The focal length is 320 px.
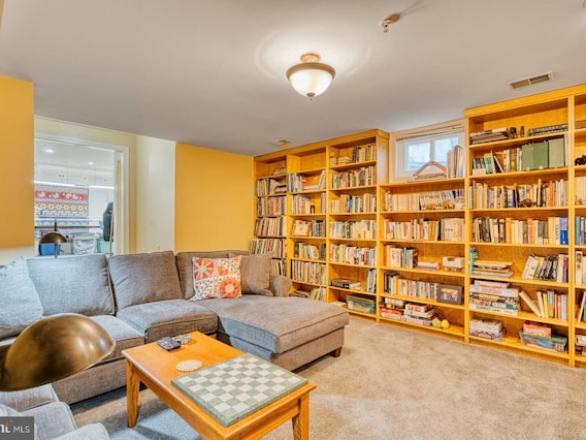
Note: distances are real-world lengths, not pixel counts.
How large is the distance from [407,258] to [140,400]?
9.34ft

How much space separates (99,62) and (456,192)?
3.30m

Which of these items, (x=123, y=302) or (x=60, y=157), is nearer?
(x=123, y=302)

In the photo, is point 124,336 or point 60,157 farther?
point 60,157

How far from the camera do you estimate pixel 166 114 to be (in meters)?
3.13

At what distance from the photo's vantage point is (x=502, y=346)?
296cm

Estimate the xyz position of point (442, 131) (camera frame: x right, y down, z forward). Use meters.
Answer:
(1.67, -0.99, 3.56)

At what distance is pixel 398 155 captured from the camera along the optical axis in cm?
392

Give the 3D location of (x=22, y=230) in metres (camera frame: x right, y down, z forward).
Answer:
(-2.11, 0.08, 2.48)

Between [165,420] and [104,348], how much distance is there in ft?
5.45

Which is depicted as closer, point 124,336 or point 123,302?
point 124,336

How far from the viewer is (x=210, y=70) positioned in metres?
2.25

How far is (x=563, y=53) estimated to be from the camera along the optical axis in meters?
2.05

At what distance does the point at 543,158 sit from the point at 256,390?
298 centimetres

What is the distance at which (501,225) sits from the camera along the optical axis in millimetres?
2991

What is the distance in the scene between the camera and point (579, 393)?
220 centimetres

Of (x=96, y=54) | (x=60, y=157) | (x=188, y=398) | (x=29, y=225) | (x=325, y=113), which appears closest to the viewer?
(x=188, y=398)

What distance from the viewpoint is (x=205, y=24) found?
173cm

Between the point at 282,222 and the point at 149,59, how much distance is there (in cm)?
298

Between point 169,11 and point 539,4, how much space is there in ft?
6.08

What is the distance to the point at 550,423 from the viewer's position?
6.11 feet

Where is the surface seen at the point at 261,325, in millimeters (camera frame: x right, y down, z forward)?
(-236, 791, 2381)

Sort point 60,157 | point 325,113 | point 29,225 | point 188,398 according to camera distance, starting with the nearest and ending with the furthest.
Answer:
1. point 188,398
2. point 29,225
3. point 325,113
4. point 60,157
